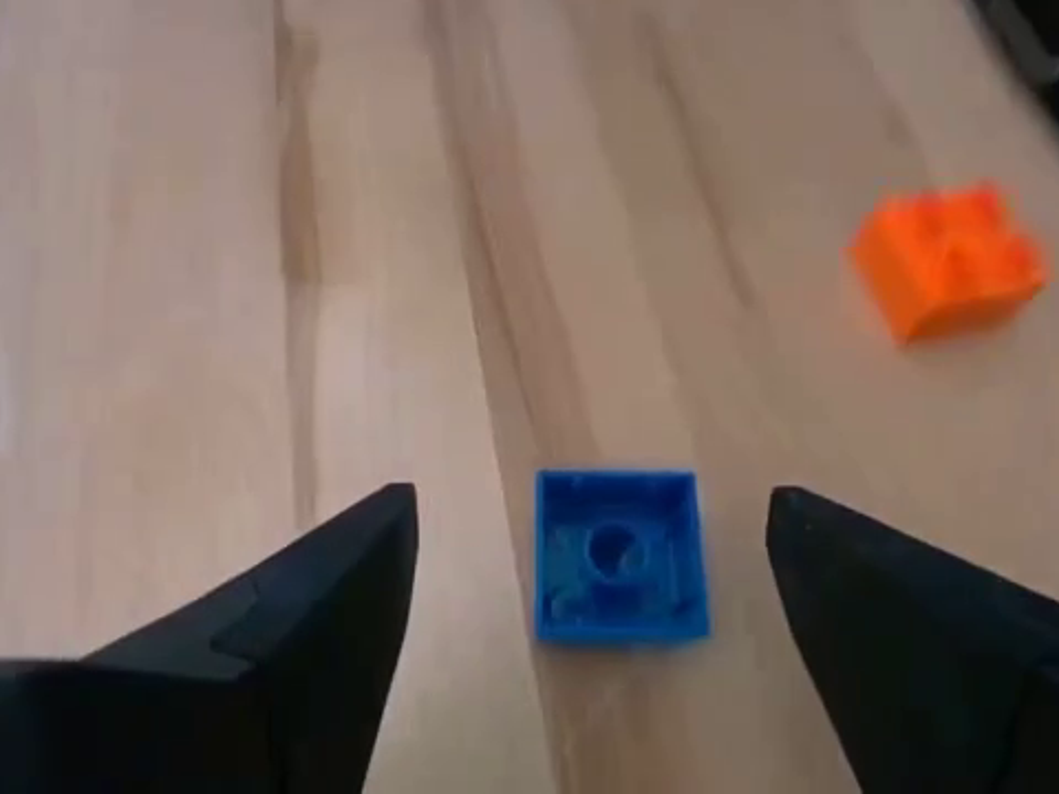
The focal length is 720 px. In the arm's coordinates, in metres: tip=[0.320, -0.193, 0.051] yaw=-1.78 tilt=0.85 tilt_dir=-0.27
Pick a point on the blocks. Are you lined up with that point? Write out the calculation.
Blocks: at (621, 559)
Going straight down, the gripper lands at: (566, 585)
Gap right in the image ≈ 0.012 m
Gap up in the image ≈ 0.006 m
Image right, in the arm's axes = (cos(yaw), sin(yaw)) = (cos(-1.78), sin(-1.78)) = (-0.208, -0.978)
Image up, in the arm's axes = (-sin(yaw), cos(yaw)) = (0.978, -0.208)
Move = gap right · image right + gap up · image up = 0.012 · (-0.208, -0.978) + 0.006 · (0.978, -0.208) = (0.003, -0.013) m
New position = tip + move = (0.320, -0.193) + (0.003, -0.013) = (0.323, -0.206) m
Length of the move = √(0.003² + (-0.013)²) = 0.013 m
Lined up (within 0.02 m)? 0.013 < 0.02, so yes
